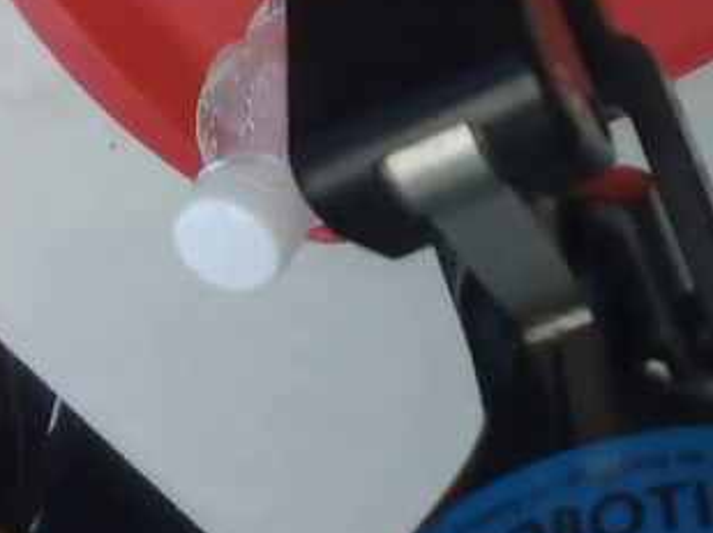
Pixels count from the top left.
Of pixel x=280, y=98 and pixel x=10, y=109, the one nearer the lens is pixel x=280, y=98.
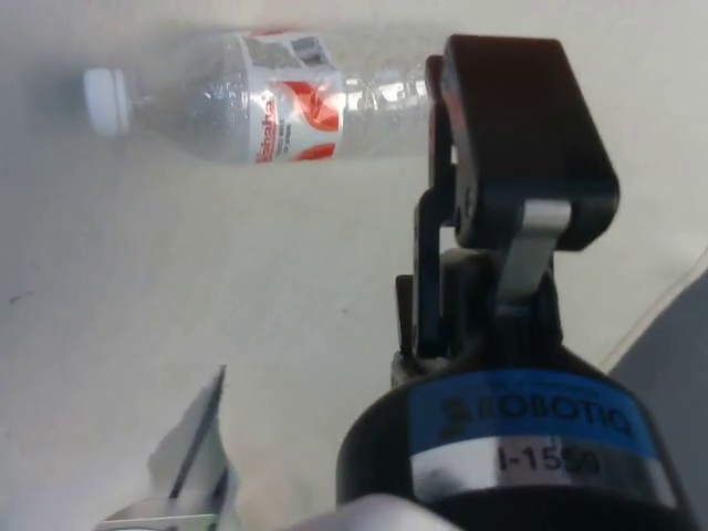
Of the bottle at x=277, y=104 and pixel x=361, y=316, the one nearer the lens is the bottle at x=277, y=104.
